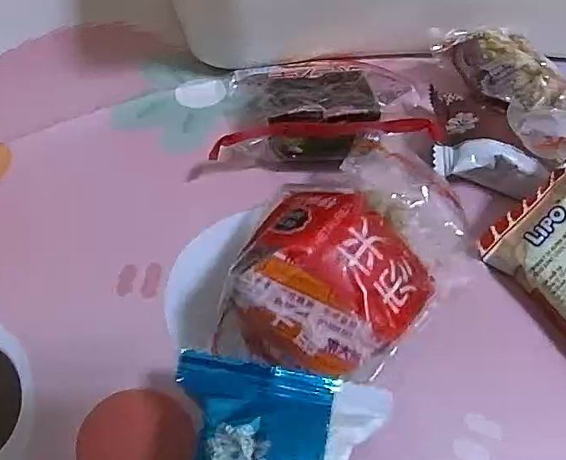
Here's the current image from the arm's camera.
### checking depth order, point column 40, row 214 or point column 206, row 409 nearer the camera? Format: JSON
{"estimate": "point column 206, row 409"}

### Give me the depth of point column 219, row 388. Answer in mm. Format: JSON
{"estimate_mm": 107}

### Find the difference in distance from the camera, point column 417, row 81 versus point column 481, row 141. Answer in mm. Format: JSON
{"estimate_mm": 49}

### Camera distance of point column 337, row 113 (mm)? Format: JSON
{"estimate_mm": 170}

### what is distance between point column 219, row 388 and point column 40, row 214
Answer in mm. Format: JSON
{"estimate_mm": 107}

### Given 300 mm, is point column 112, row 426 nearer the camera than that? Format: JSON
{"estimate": true}

